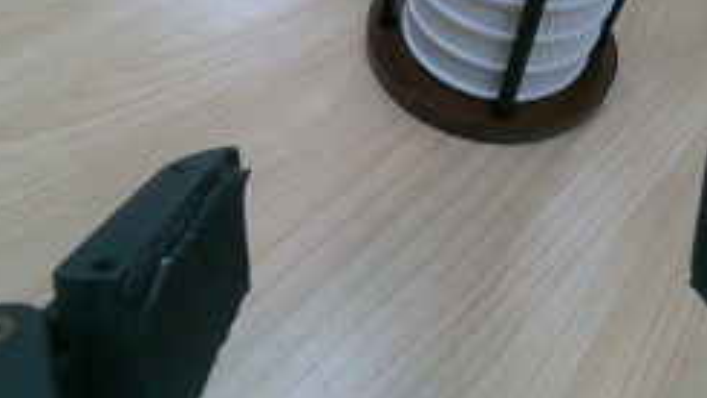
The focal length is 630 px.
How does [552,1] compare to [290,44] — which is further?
[290,44]

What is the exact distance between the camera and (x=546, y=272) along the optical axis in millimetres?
208

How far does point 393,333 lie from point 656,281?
0.302ft

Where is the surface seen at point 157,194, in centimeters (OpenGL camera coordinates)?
(-2.5, 0.1, -8.4)

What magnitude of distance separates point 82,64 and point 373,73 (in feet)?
0.376

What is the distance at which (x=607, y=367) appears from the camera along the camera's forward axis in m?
0.191

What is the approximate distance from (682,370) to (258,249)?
13.9 cm

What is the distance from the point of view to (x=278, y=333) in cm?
19.4

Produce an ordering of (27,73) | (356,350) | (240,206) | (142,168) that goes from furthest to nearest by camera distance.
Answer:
1. (27,73)
2. (142,168)
3. (356,350)
4. (240,206)

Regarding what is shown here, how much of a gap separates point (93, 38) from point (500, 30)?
16.4cm

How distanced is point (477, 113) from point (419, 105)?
0.073 ft

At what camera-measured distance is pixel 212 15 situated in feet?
0.880

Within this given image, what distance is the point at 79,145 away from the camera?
0.749 ft

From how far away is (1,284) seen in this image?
0.652ft

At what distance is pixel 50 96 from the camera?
240 millimetres

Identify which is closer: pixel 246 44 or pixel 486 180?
pixel 486 180

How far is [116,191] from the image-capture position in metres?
0.219

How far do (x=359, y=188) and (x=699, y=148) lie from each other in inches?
5.50

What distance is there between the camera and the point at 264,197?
22.0cm

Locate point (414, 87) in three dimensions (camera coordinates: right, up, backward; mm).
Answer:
(24, 43, -237)

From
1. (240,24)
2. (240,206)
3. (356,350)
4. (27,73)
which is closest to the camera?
(240,206)

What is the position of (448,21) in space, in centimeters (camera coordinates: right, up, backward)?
(3.4, 6.3, -21.6)

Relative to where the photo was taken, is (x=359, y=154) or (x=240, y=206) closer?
(x=240, y=206)
